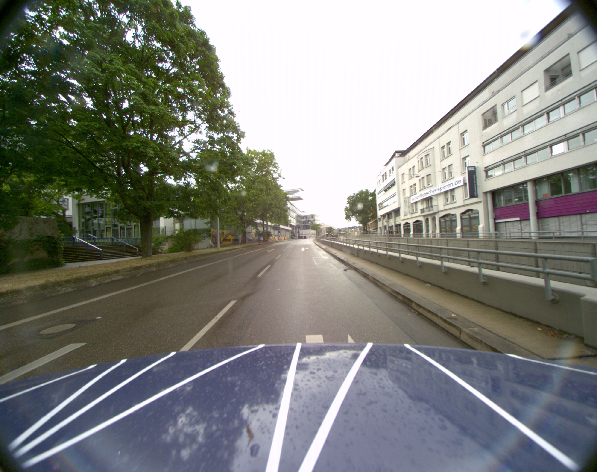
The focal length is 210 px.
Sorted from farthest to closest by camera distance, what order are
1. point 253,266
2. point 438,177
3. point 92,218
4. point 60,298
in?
point 92,218 > point 438,177 > point 253,266 > point 60,298

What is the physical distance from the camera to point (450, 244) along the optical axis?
618 inches

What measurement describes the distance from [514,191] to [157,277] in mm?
33559

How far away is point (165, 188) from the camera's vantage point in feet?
51.6

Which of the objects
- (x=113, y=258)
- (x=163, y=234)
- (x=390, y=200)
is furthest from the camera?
(x=390, y=200)

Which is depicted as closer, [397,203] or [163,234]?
[163,234]

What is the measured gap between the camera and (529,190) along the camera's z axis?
20.8m

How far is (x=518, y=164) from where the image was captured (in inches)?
999

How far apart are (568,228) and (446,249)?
498 inches

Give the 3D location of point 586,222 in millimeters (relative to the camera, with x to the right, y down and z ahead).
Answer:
(23671, -1336, 17279)

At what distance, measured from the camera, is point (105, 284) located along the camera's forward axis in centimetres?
805

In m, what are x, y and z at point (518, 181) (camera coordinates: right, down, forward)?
(22.48, -5.79, 21.53)

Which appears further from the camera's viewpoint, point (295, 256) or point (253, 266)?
point (295, 256)

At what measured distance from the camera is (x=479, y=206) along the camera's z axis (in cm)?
2624

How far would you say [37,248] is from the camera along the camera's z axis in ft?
45.1

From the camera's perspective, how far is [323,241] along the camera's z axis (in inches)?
1218

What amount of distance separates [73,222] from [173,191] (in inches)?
1324

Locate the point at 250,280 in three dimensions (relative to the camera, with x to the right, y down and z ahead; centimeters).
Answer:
(-192, 165, 818)

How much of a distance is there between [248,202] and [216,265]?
1317 centimetres

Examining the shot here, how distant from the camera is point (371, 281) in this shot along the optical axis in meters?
6.59

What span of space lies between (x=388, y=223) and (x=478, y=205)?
98.0 feet

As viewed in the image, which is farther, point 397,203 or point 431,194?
point 397,203

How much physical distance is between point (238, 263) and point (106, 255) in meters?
16.4
